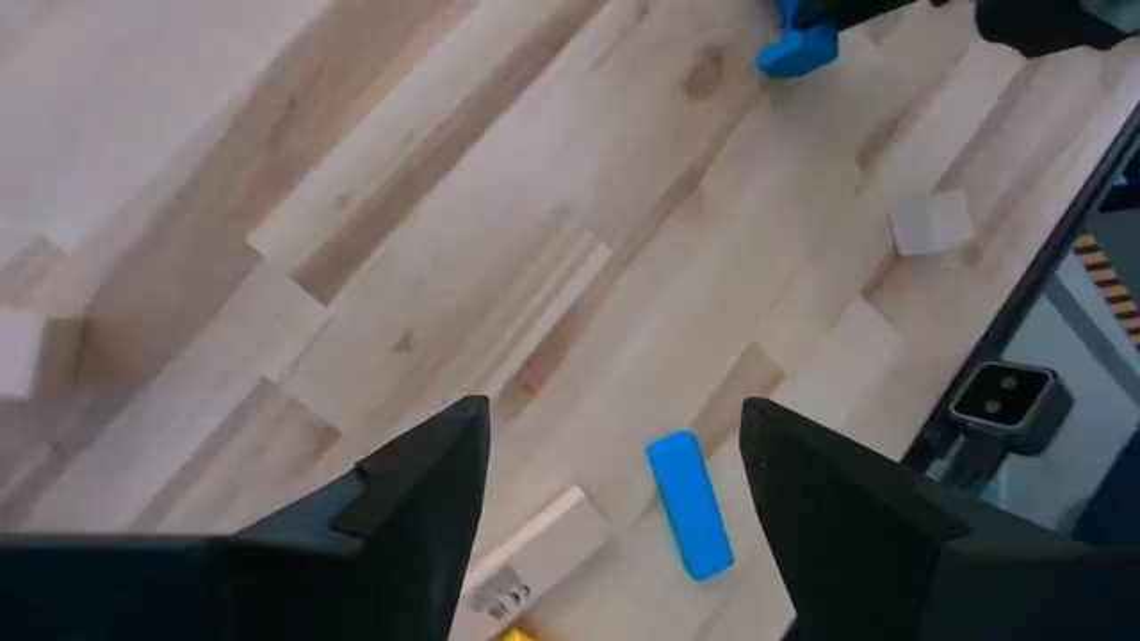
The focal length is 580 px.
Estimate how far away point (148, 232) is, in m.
0.240
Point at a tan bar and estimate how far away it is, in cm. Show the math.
Location: (533, 545)
Edge pixels: (501, 547), (541, 595)
Span in pixels = sqrt((541 - 501)^2 + (595 - 547)^2) = 62 px
Physical span ≈ 3.0 cm
Depth = focal length * physical span / span in pixels = 580 * 3.0 / 62 = 28.1 cm
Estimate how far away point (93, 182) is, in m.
0.234
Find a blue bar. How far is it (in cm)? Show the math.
Location: (688, 508)
Edge pixels: (668, 433), (712, 577)
Span in pixels = sqrt((712 - 668)^2 + (577 - 433)^2) = 151 px
Physical span ≈ 8.2 cm
Depth = focal length * physical span / span in pixels = 580 * 8.2 / 151 = 31.5 cm
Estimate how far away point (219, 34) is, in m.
0.245
